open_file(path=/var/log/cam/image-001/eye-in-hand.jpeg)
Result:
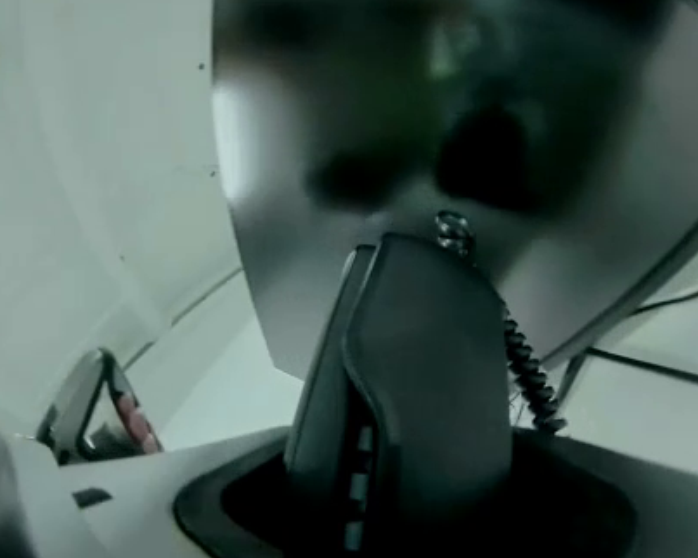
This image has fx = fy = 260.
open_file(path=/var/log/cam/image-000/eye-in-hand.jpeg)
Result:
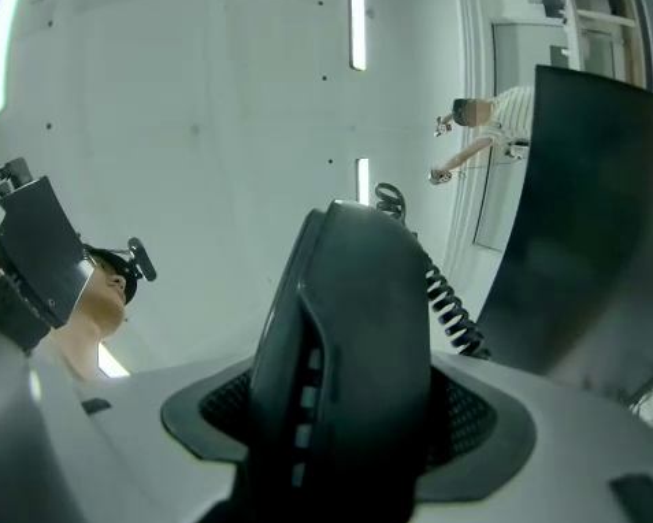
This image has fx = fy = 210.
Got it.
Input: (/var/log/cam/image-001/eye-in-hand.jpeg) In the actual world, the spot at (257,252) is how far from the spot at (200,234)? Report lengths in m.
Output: 3.134
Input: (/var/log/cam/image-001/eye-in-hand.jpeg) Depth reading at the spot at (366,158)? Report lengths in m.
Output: 0.168
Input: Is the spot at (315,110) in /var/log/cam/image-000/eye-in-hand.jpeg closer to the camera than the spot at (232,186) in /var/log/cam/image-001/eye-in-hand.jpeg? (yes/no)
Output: No.
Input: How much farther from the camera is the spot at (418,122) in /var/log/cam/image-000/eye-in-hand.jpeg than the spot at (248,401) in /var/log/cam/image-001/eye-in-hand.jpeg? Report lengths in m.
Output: 0.392
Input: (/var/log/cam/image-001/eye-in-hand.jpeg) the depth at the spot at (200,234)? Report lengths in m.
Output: 2.923
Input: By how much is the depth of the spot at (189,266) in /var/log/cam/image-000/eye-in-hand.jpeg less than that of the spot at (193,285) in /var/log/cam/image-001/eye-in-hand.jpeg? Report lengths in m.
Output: 1.067
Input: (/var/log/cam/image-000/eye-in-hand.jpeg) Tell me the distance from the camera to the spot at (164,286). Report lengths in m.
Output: 1.912
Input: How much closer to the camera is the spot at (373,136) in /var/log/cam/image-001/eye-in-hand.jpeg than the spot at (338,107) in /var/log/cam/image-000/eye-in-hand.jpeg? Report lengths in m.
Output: 2.190
